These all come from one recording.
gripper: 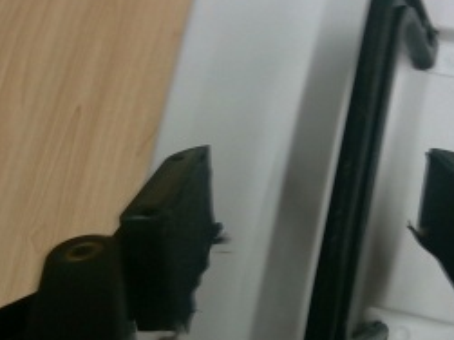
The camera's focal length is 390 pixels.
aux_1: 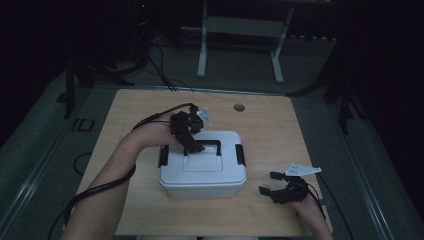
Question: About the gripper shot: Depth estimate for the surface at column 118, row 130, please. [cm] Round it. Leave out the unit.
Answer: 31

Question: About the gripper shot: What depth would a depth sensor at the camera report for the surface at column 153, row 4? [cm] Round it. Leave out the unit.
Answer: 32

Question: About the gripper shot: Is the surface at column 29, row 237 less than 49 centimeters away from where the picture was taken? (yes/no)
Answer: Yes

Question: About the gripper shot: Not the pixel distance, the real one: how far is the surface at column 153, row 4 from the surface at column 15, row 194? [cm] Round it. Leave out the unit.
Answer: 18

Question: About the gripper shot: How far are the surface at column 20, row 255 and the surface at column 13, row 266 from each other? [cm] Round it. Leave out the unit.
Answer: 1

